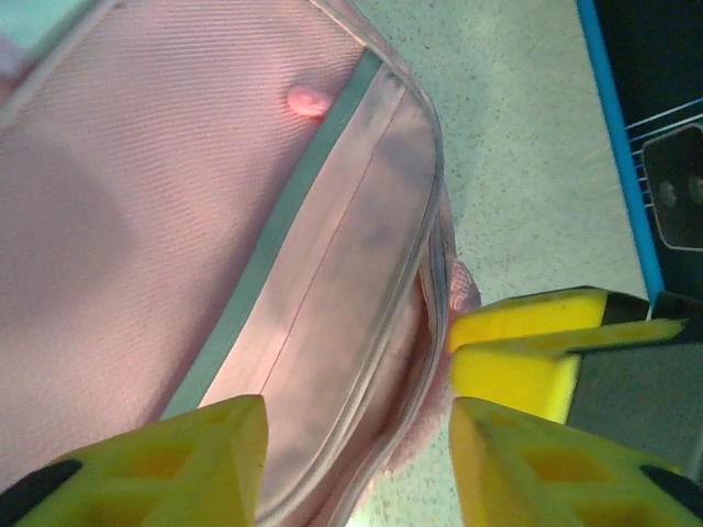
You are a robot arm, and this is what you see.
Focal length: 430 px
more distant of the spot at pixel 229,93 / the spot at pixel 672,314:
The spot at pixel 229,93.
more distant of the spot at pixel 272,228 / the spot at pixel 20,415:
The spot at pixel 272,228.
more distant of the spot at pixel 580,359 / the spot at pixel 89,233:
The spot at pixel 89,233.
est. distance the spot at pixel 371,158 to the spot at pixel 272,228:
0.068 metres.
